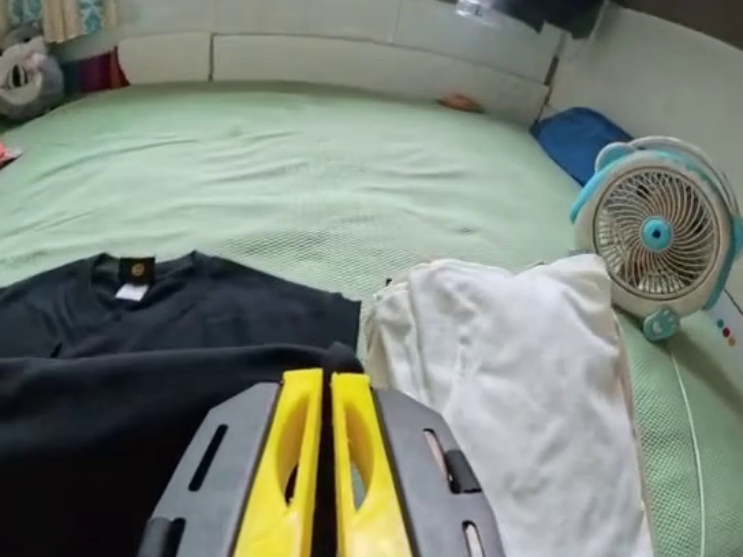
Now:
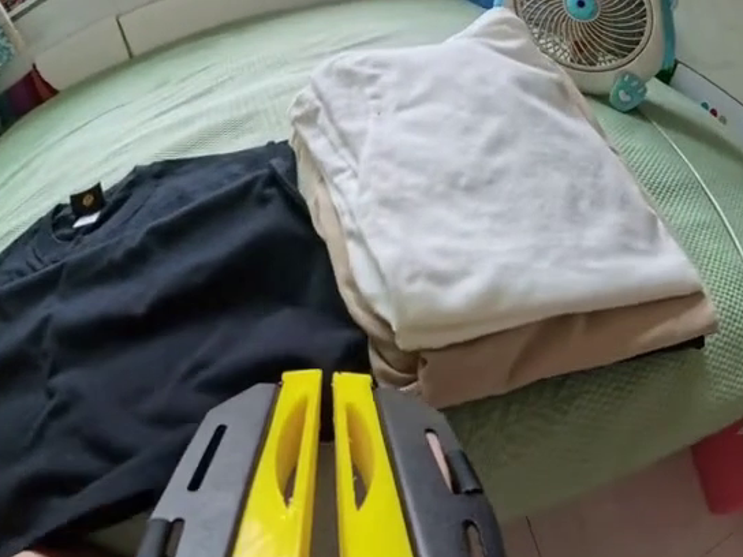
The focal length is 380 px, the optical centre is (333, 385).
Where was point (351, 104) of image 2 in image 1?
[442, 339]
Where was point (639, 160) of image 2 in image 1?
[648, 406]
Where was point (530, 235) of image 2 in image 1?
[548, 550]
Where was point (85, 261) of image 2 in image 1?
[120, 349]
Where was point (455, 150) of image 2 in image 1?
[518, 448]
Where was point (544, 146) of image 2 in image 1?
[586, 456]
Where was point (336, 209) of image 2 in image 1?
hidden
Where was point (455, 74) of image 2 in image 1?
[541, 350]
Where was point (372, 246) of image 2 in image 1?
hidden
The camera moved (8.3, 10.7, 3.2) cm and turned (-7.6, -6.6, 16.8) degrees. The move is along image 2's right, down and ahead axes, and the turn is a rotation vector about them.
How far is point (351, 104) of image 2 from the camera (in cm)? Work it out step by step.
Same point in image 1: (442, 339)
Lens distortion: too large to triangulate
Estimated depth ≈ 23.7 cm
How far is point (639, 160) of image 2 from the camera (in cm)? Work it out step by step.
Same point in image 1: (648, 406)
Lens distortion: too large to triangulate
Estimated depth ≈ 29.8 cm
